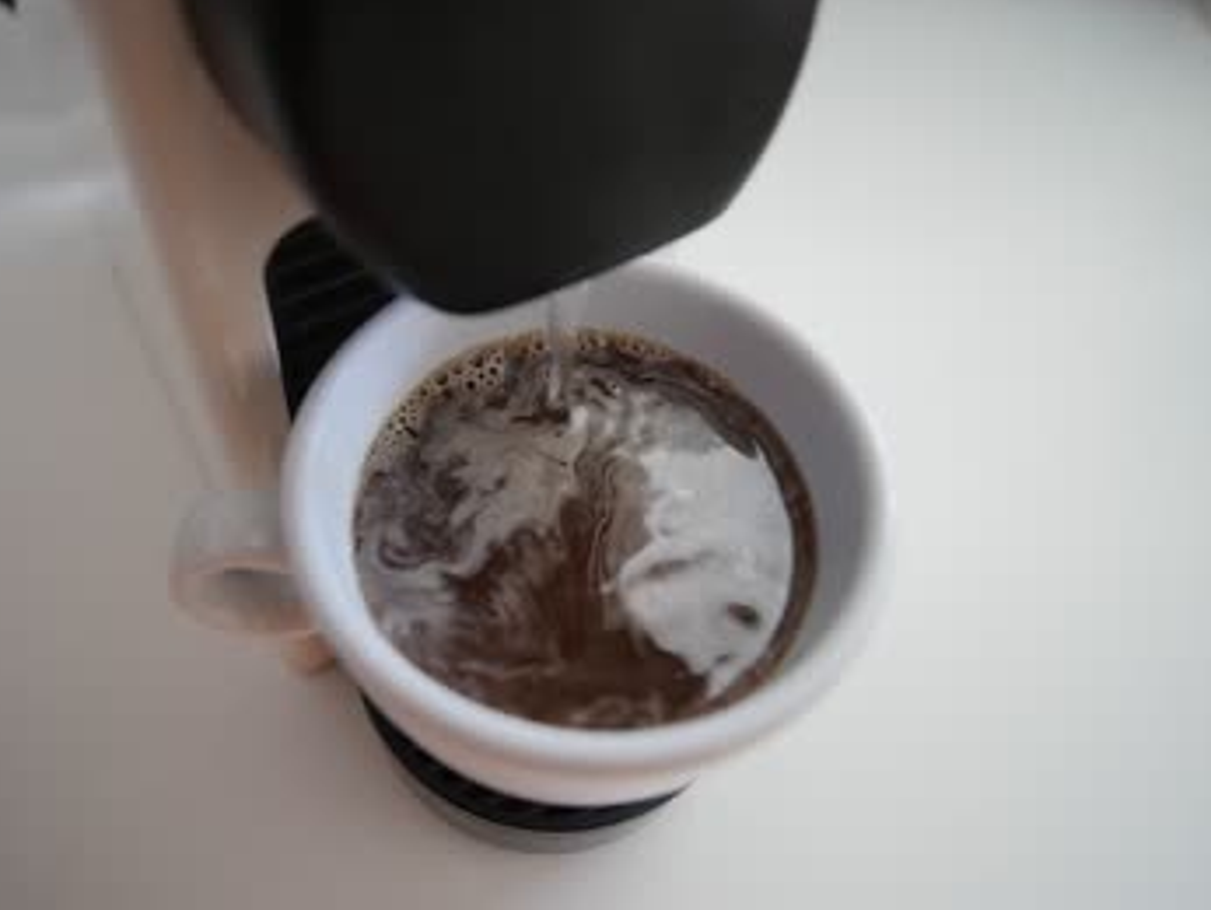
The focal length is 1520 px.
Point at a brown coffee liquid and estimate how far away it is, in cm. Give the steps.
Pixel: (586, 533)
Endpoints: (362, 491), (810, 579)
Apparent span = √((810 - 362)² + (579 - 491)²) = 457 px
True span ≈ 8.2 cm
Distance from the camera = focal length · true span / apparent span = 1520 · 8.2 / 457 = 27.3 cm
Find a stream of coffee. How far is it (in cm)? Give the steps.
Pixel: (565, 337)
Endpoints: (551, 407), (575, 285)
Apparent span = √((575 - 551)² + (407 - 285)²) = 124 px
True span ≈ 2.2 cm
Distance from the camera = focal length · true span / apparent span = 1520 · 2.2 / 124 = 27.0 cm
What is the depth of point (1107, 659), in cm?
32.6
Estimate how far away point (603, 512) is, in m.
0.277
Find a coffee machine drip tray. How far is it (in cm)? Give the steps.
Pixel: (302, 348)
Endpoints: (288, 236), (526, 845)
Apparent span = √((526 - 288)² + (845 - 236)²) = 654 px
True span ≈ 11.3 cm
Distance from the camera = focal length · true span / apparent span = 1520 · 11.3 / 654 = 26.3 cm
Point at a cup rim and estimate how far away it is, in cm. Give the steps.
Pixel: (523, 729)
Endpoints: (292, 554), (873, 617)
Apparent span = √((873 - 292)² + (617 - 554)²) = 584 px
True span ≈ 8.4 cm
Distance from the camera = focal length · true span / apparent span = 1520 · 8.4 / 584 = 21.9 cm
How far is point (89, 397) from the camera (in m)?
0.362
